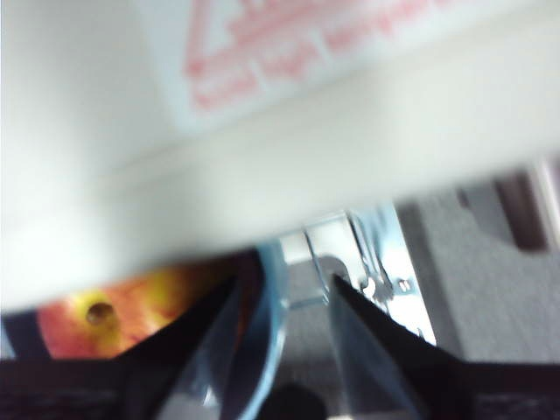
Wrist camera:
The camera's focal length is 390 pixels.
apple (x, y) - (96, 319)
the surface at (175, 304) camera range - 11.8 centimetres
